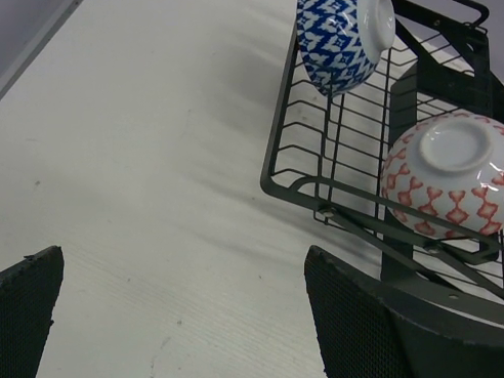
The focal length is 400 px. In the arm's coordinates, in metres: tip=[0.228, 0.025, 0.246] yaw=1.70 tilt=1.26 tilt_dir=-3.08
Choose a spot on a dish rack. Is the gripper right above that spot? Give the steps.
Dish rack: pixel (269, 183)
Where the gripper would land: (133, 340)
Offset right in the picture ≈ 0.085 m
Offset up in the picture ≈ 0.101 m
Picture right, in the arm's axes = (cos(yaw), sin(yaw)) = (cos(1.70), sin(1.70)) = (-0.129, 0.992)
Picture up, in the arm's axes = (-sin(yaw), cos(yaw)) = (-0.992, -0.129)
Move = offset right * picture right + offset up * picture up = 0.085 * (-0.129, 0.992) + 0.101 * (-0.992, -0.129) = (-0.111, 0.071) m
New position = tip + move = (0.228, 0.025) + (-0.111, 0.071) = (0.117, 0.096) m
Length of the move = sqrt((-0.111)^2 + 0.071^2) = 0.132 m
Lined up (within 0.02 m)? 0.132 >= 0.02, so no
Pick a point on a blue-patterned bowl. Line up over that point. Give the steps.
Blue-patterned bowl: pixel (333, 27)
Where the gripper would land: (133, 340)
Offset right in the picture ≈ 0.136 m
Offset up in the picture ≈ 0.232 m
Picture right, in the arm's axes = (cos(yaw), sin(yaw)) = (cos(1.70), sin(1.70)) = (-0.129, 0.992)
Picture up, in the arm's axes = (-sin(yaw), cos(yaw)) = (-0.992, -0.129)
Move = offset right * picture right + offset up * picture up = 0.136 * (-0.129, 0.992) + 0.232 * (-0.992, -0.129) = (-0.248, 0.105) m
New position = tip + move = (0.228, 0.025) + (-0.248, 0.105) = (-0.020, 0.130) m
Length of the move = sqrt((-0.248)^2 + 0.105^2) = 0.269 m
Lined up before the move (within 0.02 m)? 0.269 >= 0.02, so no
